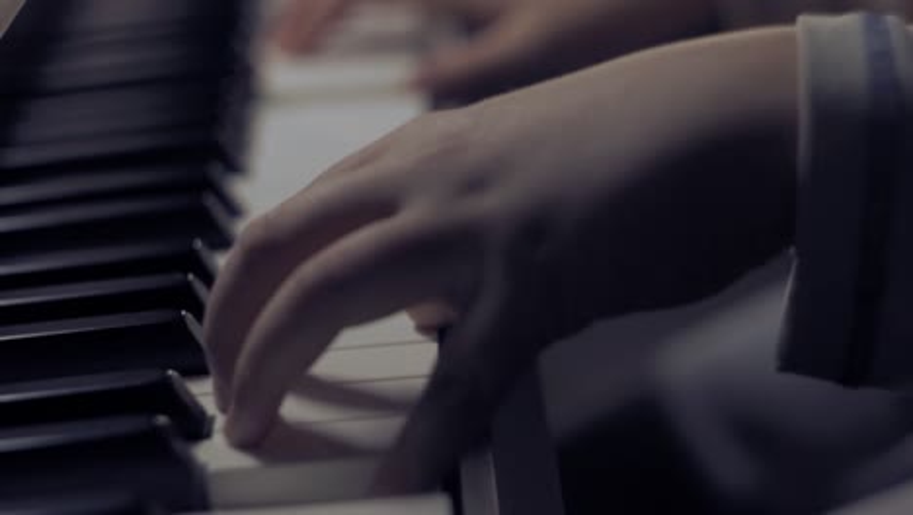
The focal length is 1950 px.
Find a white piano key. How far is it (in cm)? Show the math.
Pixel: (359, 365)
Edge pixels: (188, 387), (436, 356)
Apparent span = √((436 − 188)² + (387 − 356)²) = 250 px
Physical span ≈ 4.9 cm
Distance = focal length × physical span ÷ apparent span = 1950 × 4.9 ÷ 250 = 38.2 cm
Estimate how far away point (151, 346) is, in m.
0.383
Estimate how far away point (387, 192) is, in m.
0.364
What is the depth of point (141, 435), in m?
0.346
